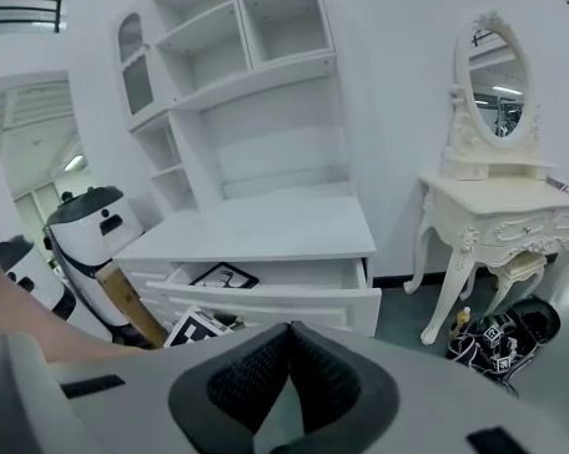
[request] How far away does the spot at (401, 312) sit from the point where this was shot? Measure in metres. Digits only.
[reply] 1.039
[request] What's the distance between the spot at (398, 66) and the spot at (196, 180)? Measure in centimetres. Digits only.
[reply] 114.6
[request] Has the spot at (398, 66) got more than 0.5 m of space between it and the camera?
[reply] Yes
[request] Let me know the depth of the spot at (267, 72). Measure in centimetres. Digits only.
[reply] 60.4
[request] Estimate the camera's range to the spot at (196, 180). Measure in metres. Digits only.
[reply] 0.909
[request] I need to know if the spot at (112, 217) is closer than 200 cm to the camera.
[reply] Yes
